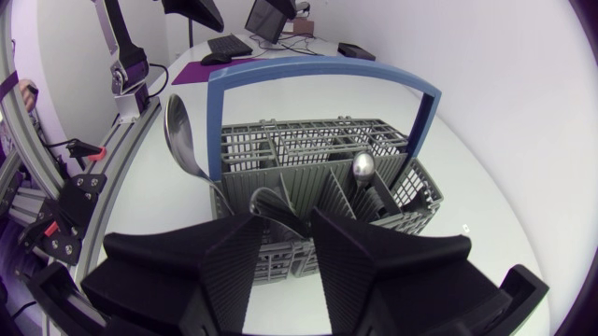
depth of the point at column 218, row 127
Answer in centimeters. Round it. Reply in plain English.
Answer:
From the lens, the point at column 218, row 127 is about 15 centimeters away.
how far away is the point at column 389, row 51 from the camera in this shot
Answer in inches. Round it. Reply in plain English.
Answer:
The camera is separated from the point at column 389, row 51 by 34 inches.
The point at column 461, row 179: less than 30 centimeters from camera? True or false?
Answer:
False
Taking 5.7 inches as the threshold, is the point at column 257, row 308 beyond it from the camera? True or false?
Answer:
True
